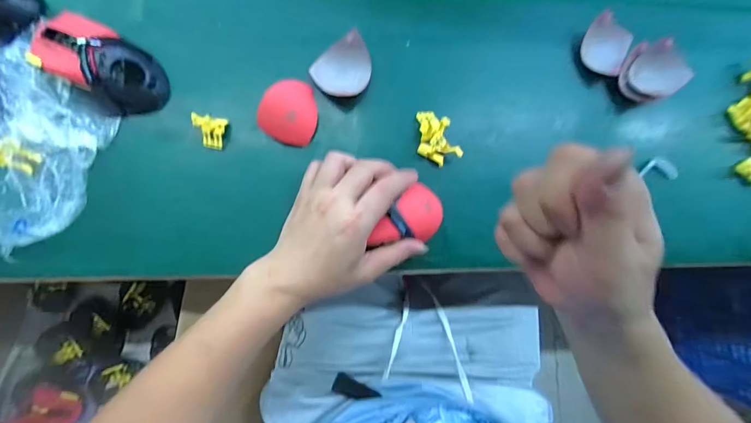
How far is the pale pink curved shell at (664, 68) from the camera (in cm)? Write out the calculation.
Edges: (630, 88), (682, 55)
True size ≈ 6.9 cm
Apparent size = √((682 - 630)² + (88 - 55)²) = 62 px
Focal length ≈ 340 px
Depth = focal length · true size / apparent size = 340 · 6.9 / 62 = 37.8 cm
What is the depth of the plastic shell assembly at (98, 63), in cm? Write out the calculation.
Edges: (37, 25), (168, 101)
True size ≈ 14.2 cm
Apparent size = √((168 - 37)² + (101 - 25)²) = 151 px
Depth = focal length · true size / apparent size = 340 · 14.2 / 151 = 32.0 cm
